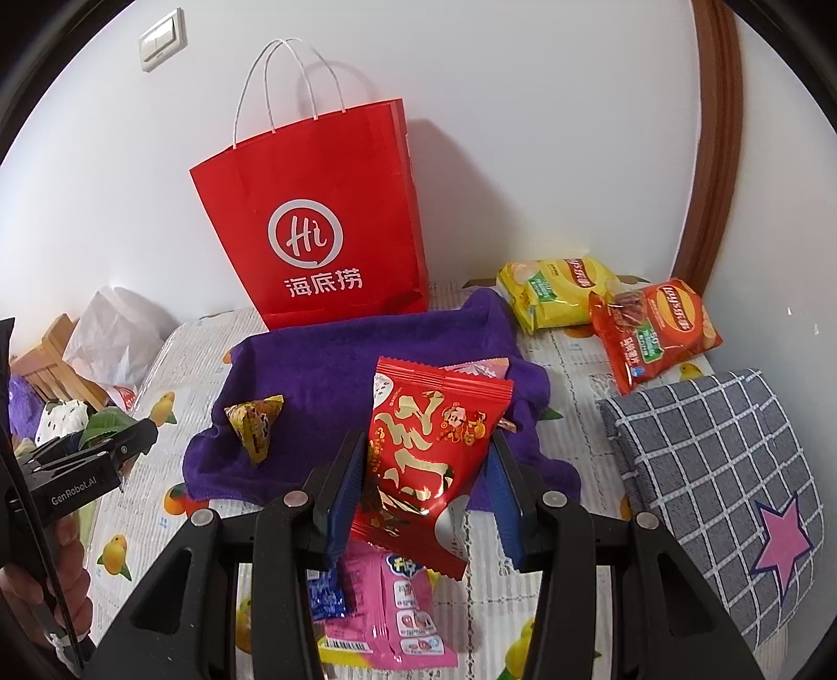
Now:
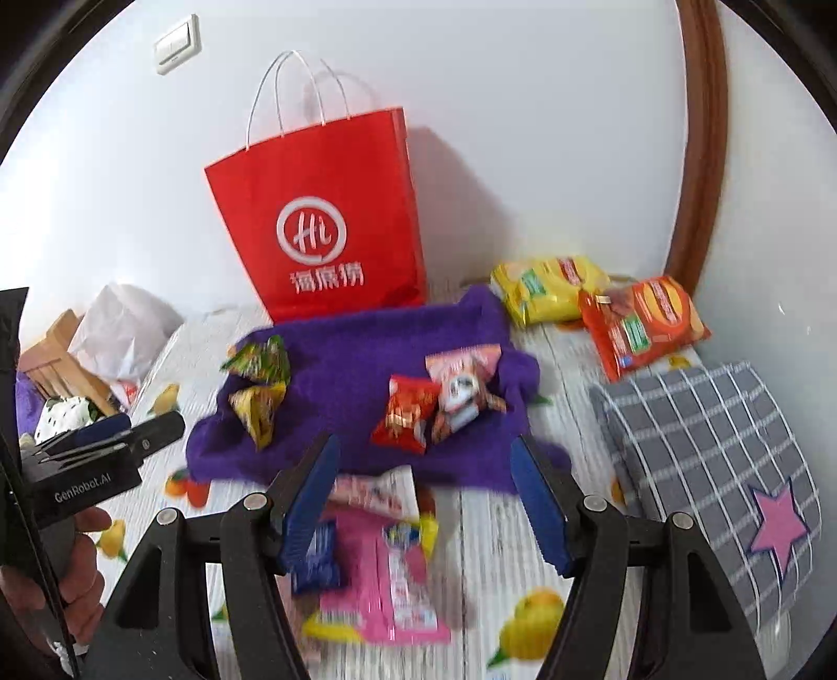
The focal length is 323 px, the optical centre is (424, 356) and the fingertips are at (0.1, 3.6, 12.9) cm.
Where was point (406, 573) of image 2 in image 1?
[412, 600]
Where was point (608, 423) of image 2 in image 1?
[619, 439]
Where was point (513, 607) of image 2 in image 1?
[519, 629]
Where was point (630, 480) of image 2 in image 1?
[640, 500]
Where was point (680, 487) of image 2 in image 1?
[689, 505]
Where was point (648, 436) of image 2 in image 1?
[659, 452]
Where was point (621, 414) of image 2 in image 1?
[632, 428]
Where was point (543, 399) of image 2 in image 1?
[553, 414]
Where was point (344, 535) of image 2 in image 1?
[348, 564]
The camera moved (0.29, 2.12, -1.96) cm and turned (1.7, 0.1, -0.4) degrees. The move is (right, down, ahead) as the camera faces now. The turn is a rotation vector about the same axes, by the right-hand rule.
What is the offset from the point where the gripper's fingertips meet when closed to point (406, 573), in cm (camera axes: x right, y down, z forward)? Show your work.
Same point in image 1: (412, 600)
Lens distortion: too large to triangulate
Estimated depth ≈ 18.2 cm
Right of the camera ≈ -1.2 cm
Down from the camera ≈ 14.6 cm
Offset = (right, down, depth) - fingertips = (-1.2, 14.6, 18.2) - (0.1, 3.6, 12.9) = (-1.3, 11.0, 5.3) cm
Between the fingers? no
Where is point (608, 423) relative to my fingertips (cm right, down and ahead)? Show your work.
Same point in image 1: (619, 439)
Lens distortion: too large to triangulate
Estimated depth ≈ 26.9 cm
Right of the camera ≈ 17.6 cm
Down from the camera ≈ 6.5 cm
Offset = (right, down, depth) - fingertips = (17.6, 6.5, 26.9) - (0.1, 3.6, 12.9) = (17.5, 2.9, 14.0) cm
Between the fingers? no
